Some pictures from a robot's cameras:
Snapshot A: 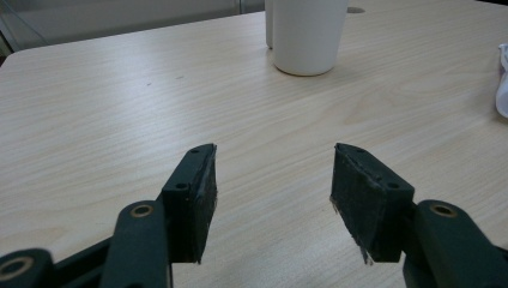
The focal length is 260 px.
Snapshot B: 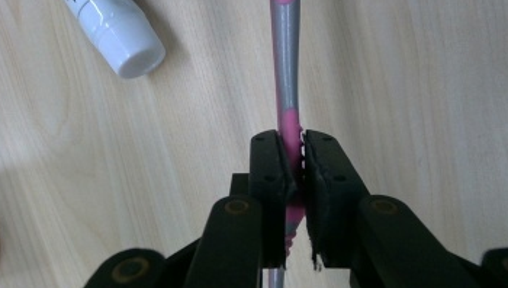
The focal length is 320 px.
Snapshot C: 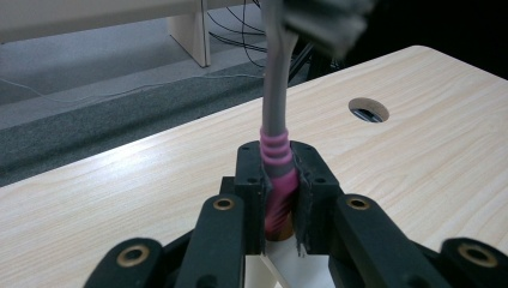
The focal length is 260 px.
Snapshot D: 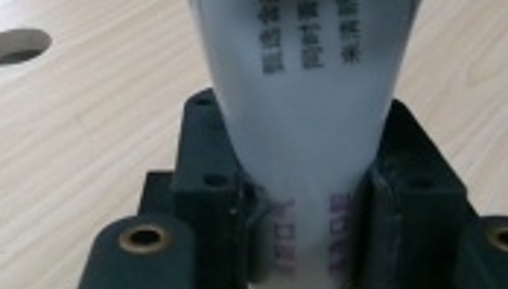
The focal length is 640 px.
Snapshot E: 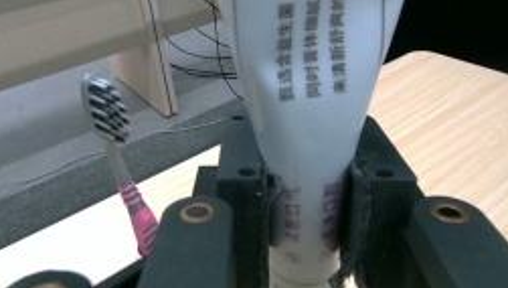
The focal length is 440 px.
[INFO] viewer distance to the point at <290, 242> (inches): 3.5
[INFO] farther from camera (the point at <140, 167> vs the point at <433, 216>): point at <140, 167>
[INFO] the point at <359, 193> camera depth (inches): 3.1
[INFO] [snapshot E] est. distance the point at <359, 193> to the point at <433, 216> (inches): 0.5
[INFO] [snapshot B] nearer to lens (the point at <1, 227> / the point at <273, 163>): point at <273, 163>
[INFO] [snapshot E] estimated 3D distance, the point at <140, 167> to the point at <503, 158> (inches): 51.1
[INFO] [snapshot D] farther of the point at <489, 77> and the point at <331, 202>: point at <489, 77>
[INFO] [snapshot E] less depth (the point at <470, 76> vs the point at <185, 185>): point at <185, 185>
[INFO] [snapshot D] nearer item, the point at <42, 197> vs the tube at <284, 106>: tube at <284, 106>
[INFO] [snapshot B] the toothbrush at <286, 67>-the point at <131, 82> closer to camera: toothbrush at <286, 67>
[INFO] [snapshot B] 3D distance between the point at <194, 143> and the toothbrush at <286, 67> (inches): 4.2
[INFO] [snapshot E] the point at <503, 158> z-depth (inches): 15.6
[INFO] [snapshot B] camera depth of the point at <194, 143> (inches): 7.1
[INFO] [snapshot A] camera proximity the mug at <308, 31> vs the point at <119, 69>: mug at <308, 31>
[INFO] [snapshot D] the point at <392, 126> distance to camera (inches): 3.6
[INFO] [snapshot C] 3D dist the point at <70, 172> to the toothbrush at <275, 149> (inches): 8.9
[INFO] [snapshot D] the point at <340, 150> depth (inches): 3.2
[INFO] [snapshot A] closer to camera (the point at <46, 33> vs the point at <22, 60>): point at <22, 60>
